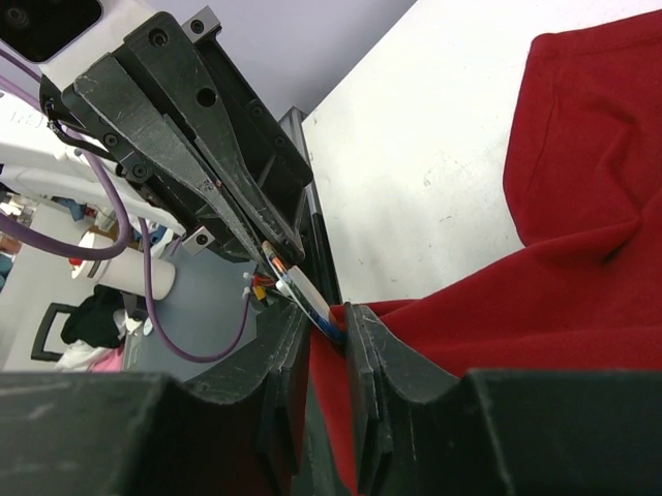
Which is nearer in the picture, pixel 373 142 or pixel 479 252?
pixel 479 252

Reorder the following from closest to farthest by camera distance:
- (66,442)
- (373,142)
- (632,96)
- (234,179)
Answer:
(66,442) → (234,179) → (632,96) → (373,142)

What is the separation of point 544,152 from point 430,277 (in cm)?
13.8

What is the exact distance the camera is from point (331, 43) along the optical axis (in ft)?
2.030

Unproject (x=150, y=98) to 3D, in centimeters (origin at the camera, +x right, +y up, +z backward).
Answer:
(-7.6, 6.3, -17.3)

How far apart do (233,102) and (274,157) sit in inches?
1.27

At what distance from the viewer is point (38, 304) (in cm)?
208.4

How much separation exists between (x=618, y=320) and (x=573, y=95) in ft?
0.638

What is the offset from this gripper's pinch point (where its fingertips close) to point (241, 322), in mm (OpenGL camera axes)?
(-116, -85, -405)

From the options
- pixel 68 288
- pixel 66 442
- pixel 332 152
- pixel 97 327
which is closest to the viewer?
pixel 66 442

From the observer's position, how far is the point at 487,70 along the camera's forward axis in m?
0.406

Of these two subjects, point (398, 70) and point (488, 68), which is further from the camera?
point (398, 70)

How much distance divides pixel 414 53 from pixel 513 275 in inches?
14.54

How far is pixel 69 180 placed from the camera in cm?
39.4

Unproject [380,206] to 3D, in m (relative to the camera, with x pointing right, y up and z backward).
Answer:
(0.056, 0.044, -0.448)

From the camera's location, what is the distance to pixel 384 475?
0.065m

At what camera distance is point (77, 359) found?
1.096 meters

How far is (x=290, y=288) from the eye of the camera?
137 millimetres

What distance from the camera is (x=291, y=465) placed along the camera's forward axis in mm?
93

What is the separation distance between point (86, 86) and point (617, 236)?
296 mm

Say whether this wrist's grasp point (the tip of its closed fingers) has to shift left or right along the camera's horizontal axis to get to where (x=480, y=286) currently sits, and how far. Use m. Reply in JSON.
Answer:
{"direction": "right", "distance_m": 0.095}

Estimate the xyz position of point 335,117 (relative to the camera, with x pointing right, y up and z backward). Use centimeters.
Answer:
(1.0, 18.8, -59.2)

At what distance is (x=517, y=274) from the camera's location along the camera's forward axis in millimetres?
249

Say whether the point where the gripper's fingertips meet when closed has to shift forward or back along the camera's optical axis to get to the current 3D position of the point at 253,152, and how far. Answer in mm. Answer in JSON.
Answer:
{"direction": "forward", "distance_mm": 52}

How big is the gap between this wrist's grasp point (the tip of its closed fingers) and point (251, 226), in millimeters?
36

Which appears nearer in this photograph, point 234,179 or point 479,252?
point 234,179

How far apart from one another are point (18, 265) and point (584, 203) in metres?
2.611
